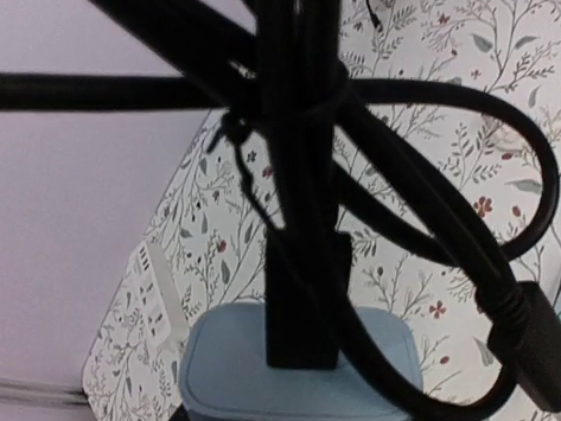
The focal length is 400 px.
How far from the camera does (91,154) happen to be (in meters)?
0.514

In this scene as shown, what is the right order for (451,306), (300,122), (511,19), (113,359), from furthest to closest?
(113,359)
(511,19)
(451,306)
(300,122)

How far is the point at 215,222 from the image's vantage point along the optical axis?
514 millimetres

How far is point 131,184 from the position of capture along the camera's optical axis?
57.1 centimetres

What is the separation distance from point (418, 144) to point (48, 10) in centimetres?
45.2

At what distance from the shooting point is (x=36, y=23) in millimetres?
393

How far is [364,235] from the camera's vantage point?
0.372 metres

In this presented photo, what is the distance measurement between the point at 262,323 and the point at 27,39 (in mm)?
497

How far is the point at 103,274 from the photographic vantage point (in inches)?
23.65

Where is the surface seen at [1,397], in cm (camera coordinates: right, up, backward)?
(-47.4, -31.9, -52.6)

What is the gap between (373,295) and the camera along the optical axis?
349 mm

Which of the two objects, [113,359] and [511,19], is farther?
[113,359]

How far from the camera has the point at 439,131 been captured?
13.83 inches

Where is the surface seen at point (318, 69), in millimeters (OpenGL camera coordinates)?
(4, 16, -45)

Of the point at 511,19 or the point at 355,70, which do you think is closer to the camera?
the point at 511,19

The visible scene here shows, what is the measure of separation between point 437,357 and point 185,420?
0.273 metres

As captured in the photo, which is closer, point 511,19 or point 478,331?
point 478,331

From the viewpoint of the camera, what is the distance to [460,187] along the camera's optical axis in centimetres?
32.4

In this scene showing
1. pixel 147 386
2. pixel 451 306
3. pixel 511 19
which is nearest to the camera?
pixel 451 306

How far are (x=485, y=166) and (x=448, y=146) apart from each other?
0.135 feet

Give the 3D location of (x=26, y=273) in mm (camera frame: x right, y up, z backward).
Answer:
(-375, -94, -515)

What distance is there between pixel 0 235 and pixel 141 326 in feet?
0.797

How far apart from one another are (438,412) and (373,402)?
0.013 meters
